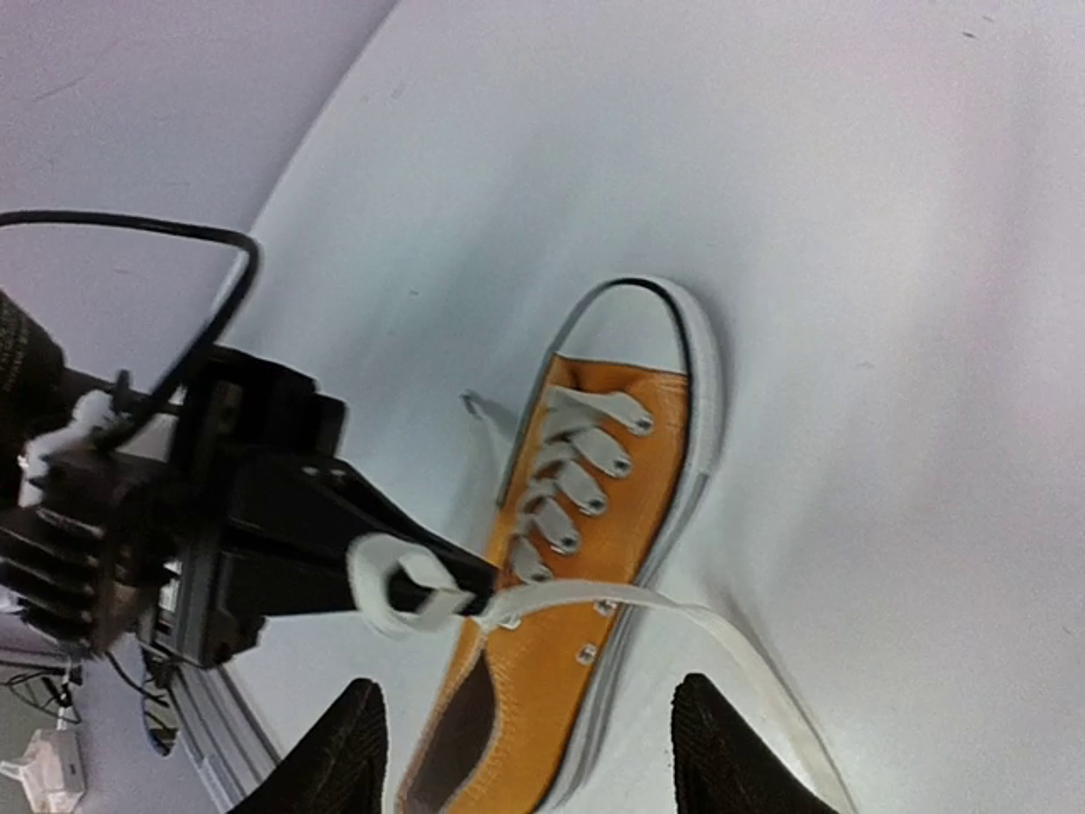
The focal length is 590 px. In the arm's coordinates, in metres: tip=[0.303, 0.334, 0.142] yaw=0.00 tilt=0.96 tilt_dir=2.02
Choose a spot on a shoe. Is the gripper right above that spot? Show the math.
Shoe: at (594, 507)
Spot straight below the gripper: (732, 648)
Offset right in the image ≈ -0.035 m
Offset up in the image ≈ 0.054 m
Image right, in the arm's axes = (cos(yaw), sin(yaw)) = (cos(0.00), sin(0.00)) = (1.000, 0.000)
Image up, in the arm's axes = (-sin(yaw), cos(yaw)) = (0.000, 1.000)
Move = offset right × image right + offset up × image up = -0.035 × (1.000, 0.000) + 0.054 × (0.000, 1.000) = (-0.035, 0.054) m
Goal = tip + move = (0.303, 0.334) + (-0.035, 0.054) = (0.268, 0.388) m
Length of the move = √((-0.035)² + 0.054²) = 0.064 m
Lined up (within 0.02 m)? 0.064 ≥ 0.02, so no
